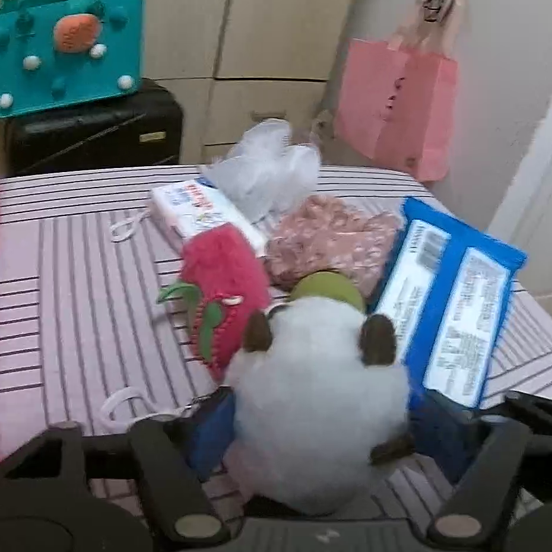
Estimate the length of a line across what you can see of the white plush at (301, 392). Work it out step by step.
Real span ≈ 5.8 cm
Endpoints: (233, 392), (410, 392)
Span in the image = 410 − 233 = 177 px
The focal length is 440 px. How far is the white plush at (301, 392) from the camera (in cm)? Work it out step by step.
Distance from the camera = focal length × real span / span in the image = 440 × 5.8 / 177 = 14.4 cm
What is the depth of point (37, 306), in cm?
20.2
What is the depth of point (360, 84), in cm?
93.4
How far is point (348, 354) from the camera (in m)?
0.14
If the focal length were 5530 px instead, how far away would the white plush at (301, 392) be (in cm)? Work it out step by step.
Distance from the camera = focal length × real span / span in the image = 5530 × 5.8 / 177 = 181.2 cm
